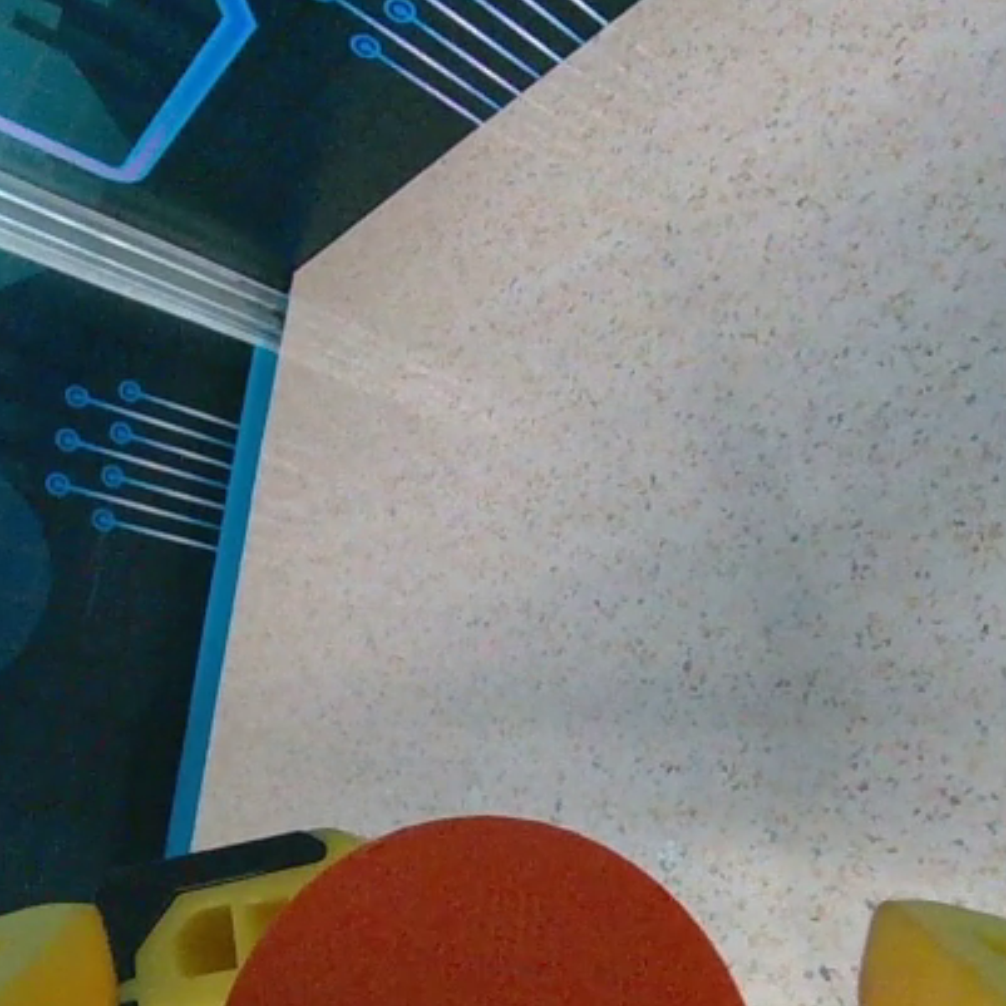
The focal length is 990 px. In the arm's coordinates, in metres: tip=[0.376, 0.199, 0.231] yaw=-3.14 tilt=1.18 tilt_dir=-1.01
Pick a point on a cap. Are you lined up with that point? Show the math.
Cap: pixel (487, 1004)
Spot straight below the gripper: (484, 954)
Offset right in the image ~ 0.000 m
Offset up in the image ~ -0.005 m
Image right, in the arm's axes = (cos(yaw), sin(yaw)) = (cos(-3.14), sin(-3.14)) = (-1.000, -0.002)
Image up, in the arm's axes = (-sin(yaw), cos(yaw)) = (0.002, -1.000)
Move = offset right * image right + offset up * image up = 0.000 * (-1.000, -0.002) + (-0.005) * (0.002, -1.000) = (0.000, 0.005) m
Goal = tip + move = (0.376, 0.199) + (0.000, 0.005) = (0.376, 0.204) m
Length of the move = sqrt(0.000**2 + 0.005**2) = 0.005 m
Lined up (within 0.02 m)? 0.005 < 0.02, so yes
